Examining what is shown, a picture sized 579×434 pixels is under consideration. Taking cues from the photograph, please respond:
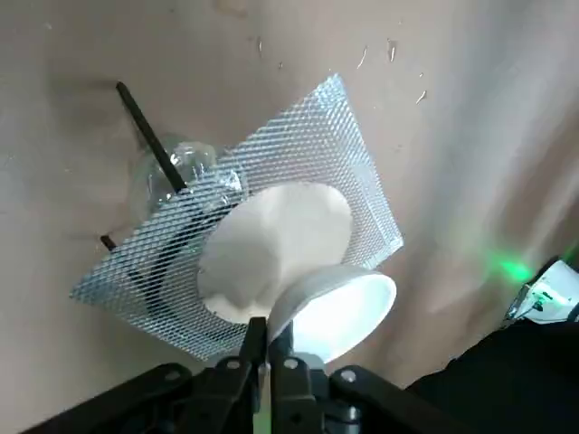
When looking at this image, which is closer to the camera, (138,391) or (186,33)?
(138,391)

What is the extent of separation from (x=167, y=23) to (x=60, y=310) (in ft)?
0.73

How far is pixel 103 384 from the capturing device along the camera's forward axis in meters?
0.33

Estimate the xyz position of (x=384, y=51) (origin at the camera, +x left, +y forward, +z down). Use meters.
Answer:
(-0.081, 0.303, -0.149)

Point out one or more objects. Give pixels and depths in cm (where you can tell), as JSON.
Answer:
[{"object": "wire gauze", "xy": [347, 171]}, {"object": "white crucible", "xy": [338, 307], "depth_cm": 16.3}]

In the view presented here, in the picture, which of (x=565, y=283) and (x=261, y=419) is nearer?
(x=261, y=419)

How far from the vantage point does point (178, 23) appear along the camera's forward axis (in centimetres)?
21.1

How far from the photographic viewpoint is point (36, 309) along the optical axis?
25.7 cm

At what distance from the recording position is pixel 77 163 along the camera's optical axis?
222 mm

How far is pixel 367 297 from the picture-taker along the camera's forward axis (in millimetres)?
160

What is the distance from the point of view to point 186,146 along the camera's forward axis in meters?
0.25

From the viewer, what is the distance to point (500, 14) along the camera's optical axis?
357mm

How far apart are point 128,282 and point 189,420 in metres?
0.08

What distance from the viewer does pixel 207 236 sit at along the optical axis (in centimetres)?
14.6

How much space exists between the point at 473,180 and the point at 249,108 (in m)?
0.38

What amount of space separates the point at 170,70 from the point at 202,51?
2.4cm

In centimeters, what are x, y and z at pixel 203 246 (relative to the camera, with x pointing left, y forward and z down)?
(3.7, 14.8, 1.0)

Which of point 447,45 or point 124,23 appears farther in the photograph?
point 447,45
